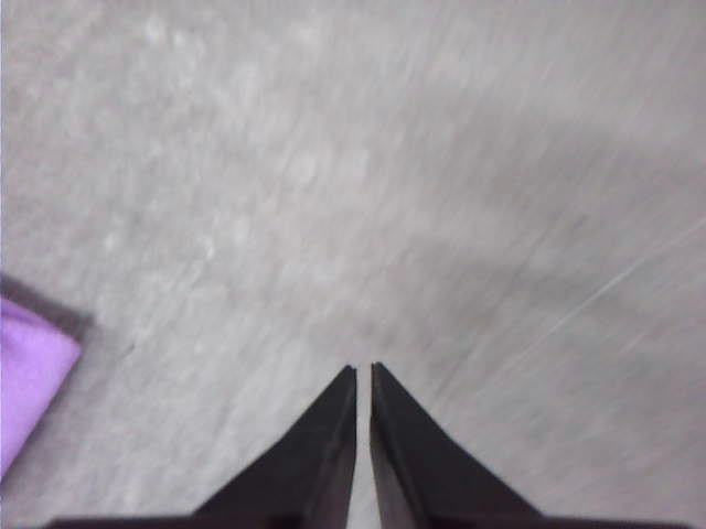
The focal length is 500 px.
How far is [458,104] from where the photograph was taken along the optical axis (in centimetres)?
25.7

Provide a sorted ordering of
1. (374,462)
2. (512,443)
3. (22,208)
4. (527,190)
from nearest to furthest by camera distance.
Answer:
(374,462) < (512,443) < (527,190) < (22,208)

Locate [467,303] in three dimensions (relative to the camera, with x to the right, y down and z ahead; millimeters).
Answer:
(49, 19, 231)

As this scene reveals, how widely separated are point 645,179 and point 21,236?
313mm

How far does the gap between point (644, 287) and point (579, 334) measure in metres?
0.037

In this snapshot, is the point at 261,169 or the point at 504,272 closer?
the point at 504,272

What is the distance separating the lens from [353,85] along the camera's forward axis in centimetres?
26.5

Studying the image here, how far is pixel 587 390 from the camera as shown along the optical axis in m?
0.218

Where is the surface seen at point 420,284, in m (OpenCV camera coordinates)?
(0.028, 0.010, 0.235)

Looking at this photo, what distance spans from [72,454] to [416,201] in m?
0.199

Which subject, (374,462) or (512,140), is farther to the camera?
(512,140)

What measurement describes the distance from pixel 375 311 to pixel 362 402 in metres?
0.042

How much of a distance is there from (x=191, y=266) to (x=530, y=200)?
16.9 cm

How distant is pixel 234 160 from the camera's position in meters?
0.260

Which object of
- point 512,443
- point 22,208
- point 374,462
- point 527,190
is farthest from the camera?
point 22,208

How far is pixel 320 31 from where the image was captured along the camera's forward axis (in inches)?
10.80

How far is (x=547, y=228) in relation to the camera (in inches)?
9.33

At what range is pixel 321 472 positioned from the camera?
0.253ft

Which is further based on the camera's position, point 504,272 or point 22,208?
point 22,208

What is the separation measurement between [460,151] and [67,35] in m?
0.235

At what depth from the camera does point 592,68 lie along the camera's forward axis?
0.835ft

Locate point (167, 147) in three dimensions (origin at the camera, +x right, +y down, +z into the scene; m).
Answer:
(-0.103, -0.061, 0.265)

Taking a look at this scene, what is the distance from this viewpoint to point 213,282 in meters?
0.244
